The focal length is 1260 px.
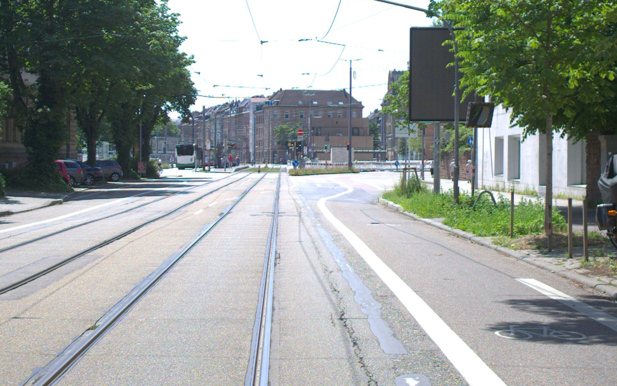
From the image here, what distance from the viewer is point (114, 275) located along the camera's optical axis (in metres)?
16.8

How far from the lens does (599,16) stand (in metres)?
23.3

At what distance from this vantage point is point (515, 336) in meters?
11.3

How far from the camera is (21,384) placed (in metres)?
8.63

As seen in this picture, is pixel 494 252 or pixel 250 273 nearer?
pixel 250 273

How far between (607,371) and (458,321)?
9.34 ft

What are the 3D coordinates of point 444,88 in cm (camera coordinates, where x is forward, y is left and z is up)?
(4132, -447, 342)

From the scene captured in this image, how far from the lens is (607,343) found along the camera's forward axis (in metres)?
10.8

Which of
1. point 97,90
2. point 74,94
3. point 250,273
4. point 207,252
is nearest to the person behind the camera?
point 250,273

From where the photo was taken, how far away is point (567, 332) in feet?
38.3

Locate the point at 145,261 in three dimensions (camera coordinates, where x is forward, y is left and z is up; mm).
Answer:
(18991, 2466, -1032)

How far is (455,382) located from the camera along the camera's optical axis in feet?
29.3

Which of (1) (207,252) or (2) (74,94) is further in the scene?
(2) (74,94)

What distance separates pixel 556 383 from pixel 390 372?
119 centimetres

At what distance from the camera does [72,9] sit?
57.7 metres

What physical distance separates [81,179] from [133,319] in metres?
53.2

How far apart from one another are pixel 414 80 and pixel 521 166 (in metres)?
12.8

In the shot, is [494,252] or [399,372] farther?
[494,252]

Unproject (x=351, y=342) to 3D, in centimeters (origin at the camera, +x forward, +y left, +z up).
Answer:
(1059, -36, -125)

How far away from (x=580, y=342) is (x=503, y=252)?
11029 millimetres

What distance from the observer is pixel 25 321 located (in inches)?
468

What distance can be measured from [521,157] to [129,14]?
1942 cm

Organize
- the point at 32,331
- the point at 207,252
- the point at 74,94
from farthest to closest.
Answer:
the point at 74,94, the point at 207,252, the point at 32,331
